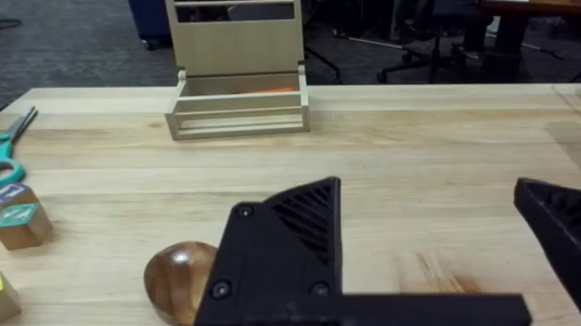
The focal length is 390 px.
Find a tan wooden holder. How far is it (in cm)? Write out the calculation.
Position in the image: (233, 105)
Edge pixels: (182, 68), (301, 62)
Size in pixels = √((301 - 182)² + (68 - 62)²) = 119 px
True size ≈ 17.3 cm
Depth = focal length × true size / size in pixels = 390 × 17.3 / 119 = 56.7 cm
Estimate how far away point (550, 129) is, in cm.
55.1
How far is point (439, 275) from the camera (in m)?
0.352
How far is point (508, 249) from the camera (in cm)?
37.5
